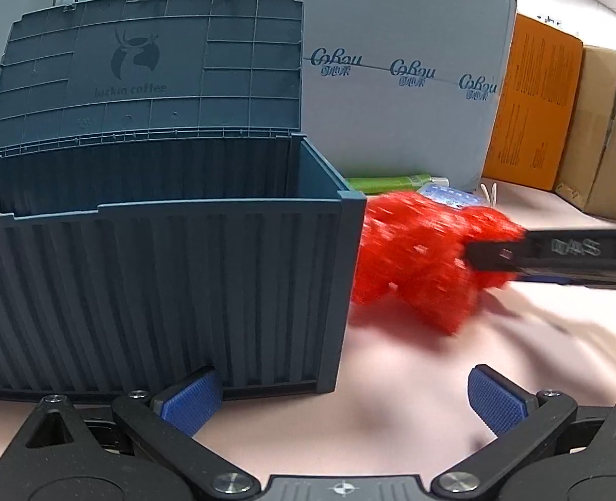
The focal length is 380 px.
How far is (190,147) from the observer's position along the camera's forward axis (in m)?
0.207

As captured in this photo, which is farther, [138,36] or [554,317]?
[554,317]

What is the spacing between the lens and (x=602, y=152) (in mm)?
450

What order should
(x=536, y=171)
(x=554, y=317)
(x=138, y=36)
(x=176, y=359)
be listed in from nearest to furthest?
(x=176, y=359) → (x=138, y=36) → (x=554, y=317) → (x=536, y=171)

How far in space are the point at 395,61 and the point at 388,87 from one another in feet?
0.102

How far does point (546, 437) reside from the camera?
0.208ft

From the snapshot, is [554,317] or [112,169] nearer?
[112,169]

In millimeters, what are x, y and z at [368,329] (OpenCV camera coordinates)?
(34, 45, 214)

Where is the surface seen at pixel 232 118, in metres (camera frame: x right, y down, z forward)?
(-0.044, -0.075, 0.210)

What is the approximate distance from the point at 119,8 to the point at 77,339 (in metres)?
0.200

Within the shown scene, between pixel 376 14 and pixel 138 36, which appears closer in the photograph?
pixel 138 36

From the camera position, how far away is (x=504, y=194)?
19.77 inches

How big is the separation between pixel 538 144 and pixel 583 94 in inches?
4.95

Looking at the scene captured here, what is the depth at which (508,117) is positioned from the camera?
1.733 feet

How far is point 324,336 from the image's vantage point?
150mm

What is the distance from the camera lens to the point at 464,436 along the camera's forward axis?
0.486 ft

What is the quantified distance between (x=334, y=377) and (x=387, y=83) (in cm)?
34.1

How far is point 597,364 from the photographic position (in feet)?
0.627

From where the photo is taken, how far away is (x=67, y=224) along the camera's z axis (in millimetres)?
108

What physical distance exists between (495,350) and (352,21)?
13.61 inches

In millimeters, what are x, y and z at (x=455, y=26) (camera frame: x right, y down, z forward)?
(160, -261, 365)

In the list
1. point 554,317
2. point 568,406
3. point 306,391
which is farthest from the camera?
point 554,317

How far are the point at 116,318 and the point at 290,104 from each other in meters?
0.152
